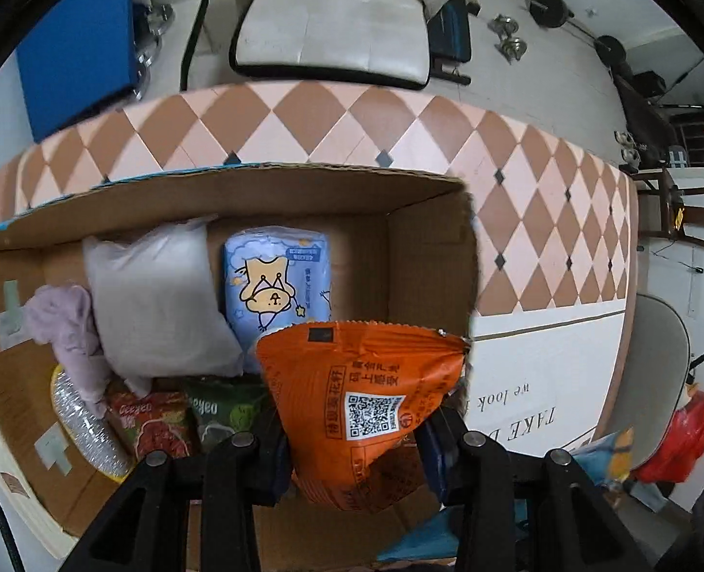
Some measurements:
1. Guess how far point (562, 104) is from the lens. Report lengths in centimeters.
114.0 centimeters
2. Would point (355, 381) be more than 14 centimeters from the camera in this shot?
No
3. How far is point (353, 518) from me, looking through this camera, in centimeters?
19.9 centimeters
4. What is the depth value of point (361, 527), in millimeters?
189 millimeters
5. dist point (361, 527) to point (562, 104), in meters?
1.970 meters
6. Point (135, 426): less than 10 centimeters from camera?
No
